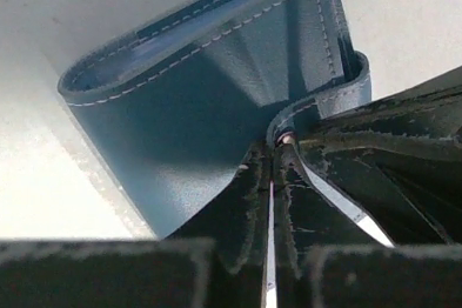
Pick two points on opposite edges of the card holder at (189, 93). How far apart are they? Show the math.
Physical size ≈ 7.8 cm
Edges: (102, 160), (343, 8)
Size in pixels = √((343 − 102)² + (160 − 8)²) = 285 px
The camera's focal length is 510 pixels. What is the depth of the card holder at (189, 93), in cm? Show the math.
Depth = focal length × physical size ÷ size in pixels = 510 × 7.8 ÷ 285 = 14.0 cm
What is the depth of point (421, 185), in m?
0.118
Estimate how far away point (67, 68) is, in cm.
12.5
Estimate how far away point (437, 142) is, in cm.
9.4
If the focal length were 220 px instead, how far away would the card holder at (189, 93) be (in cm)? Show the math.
Depth = focal length × physical size ÷ size in pixels = 220 × 7.8 ÷ 285 = 6.0 cm
